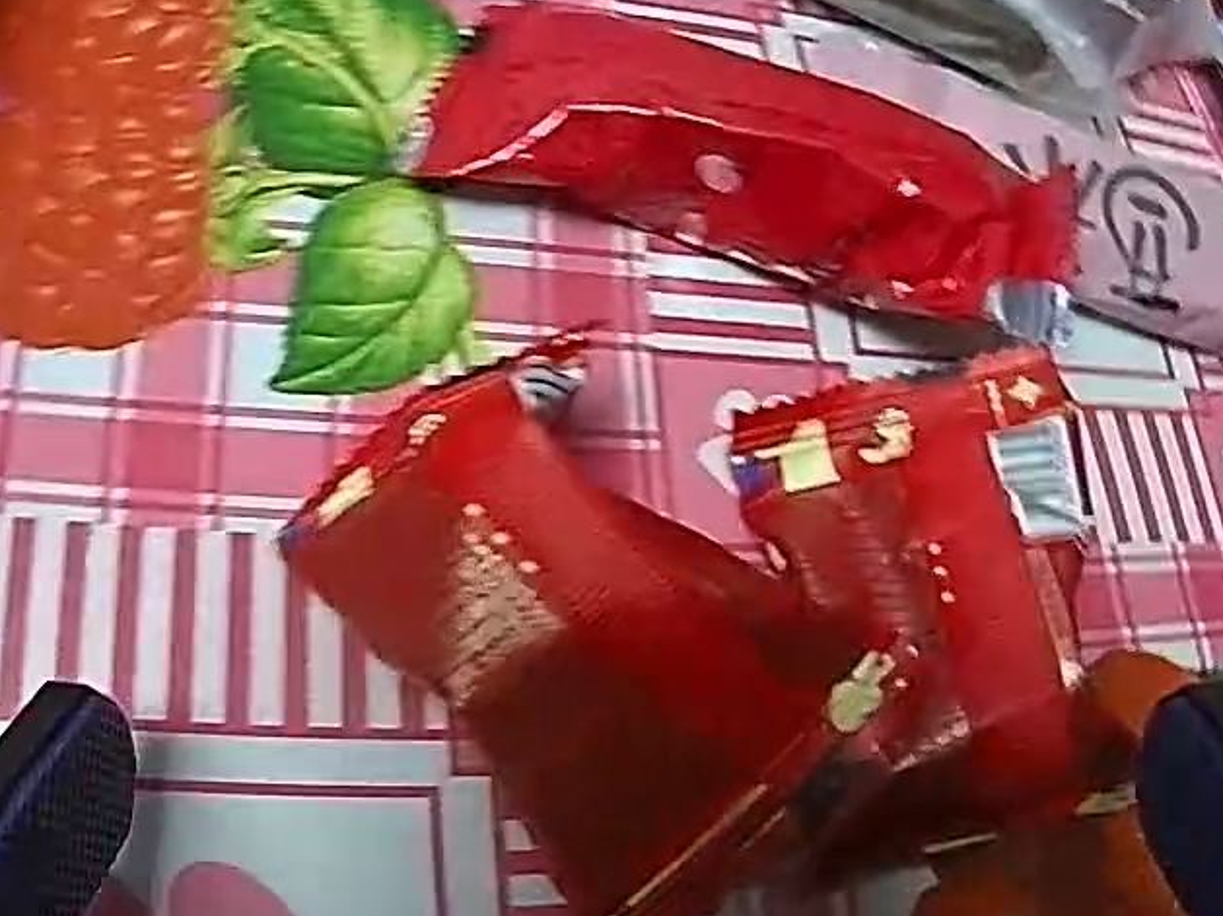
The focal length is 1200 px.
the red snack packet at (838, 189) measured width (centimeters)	2.8
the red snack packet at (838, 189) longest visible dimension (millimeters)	93
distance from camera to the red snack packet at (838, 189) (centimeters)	15.8
